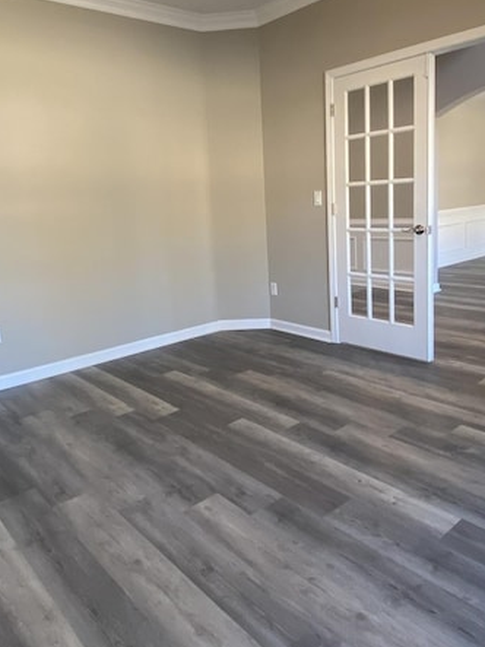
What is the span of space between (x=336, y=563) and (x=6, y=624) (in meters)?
1.09

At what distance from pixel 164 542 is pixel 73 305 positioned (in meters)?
2.31

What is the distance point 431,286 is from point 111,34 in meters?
3.07

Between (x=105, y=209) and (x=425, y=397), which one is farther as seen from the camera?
(x=105, y=209)

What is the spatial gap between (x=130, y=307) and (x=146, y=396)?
107cm

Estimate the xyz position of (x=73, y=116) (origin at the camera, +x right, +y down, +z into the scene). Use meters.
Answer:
(-1.25, -1.55, 3.61)

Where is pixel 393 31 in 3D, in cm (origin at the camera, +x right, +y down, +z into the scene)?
(103, -201, 333)

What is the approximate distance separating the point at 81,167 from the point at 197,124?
1.19 m

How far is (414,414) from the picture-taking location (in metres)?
2.97

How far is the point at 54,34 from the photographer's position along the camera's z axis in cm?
343

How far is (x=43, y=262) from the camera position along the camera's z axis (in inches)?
144

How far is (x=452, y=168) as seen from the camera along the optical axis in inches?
302

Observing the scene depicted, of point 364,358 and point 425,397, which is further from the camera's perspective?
point 364,358

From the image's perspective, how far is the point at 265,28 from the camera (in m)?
4.17

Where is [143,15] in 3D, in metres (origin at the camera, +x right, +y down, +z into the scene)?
(-0.79, -2.48, 3.83)

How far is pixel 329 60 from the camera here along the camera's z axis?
12.4 ft

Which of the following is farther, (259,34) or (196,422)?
(259,34)

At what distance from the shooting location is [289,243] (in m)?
4.47

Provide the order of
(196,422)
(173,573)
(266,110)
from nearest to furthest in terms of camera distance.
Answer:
(173,573) < (196,422) < (266,110)

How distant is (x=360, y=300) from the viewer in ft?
13.7

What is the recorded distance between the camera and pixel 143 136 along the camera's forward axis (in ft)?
13.2

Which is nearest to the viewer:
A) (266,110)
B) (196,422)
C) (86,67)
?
(196,422)

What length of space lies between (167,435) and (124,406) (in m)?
0.52
